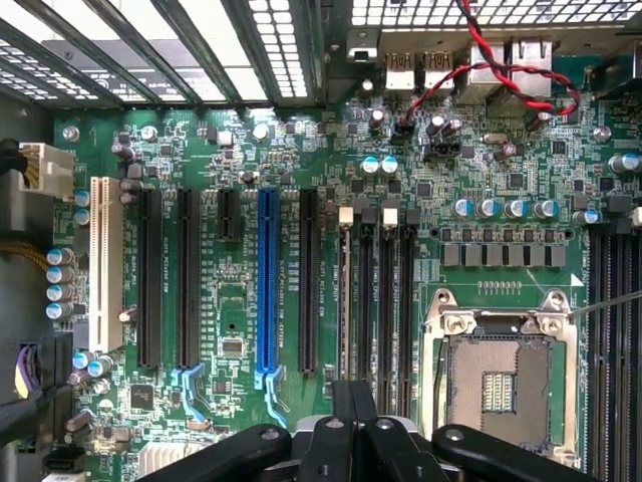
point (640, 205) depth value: 19.2 cm
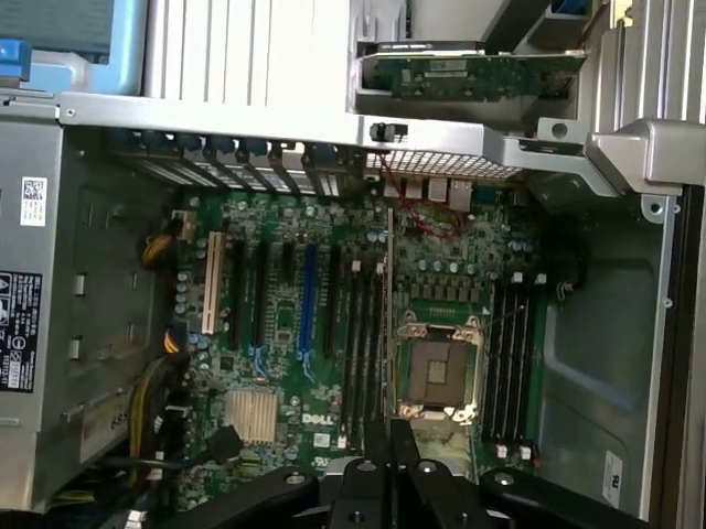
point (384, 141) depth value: 22.6 cm
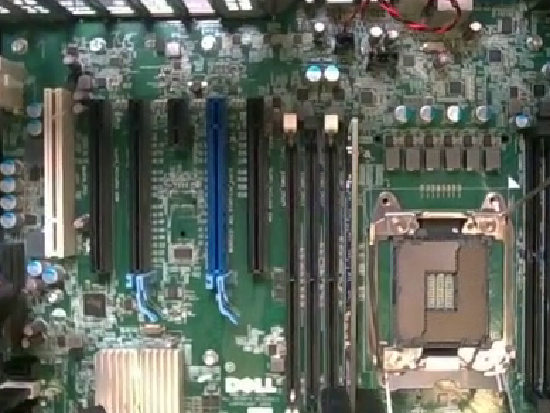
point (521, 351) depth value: 28.6 cm
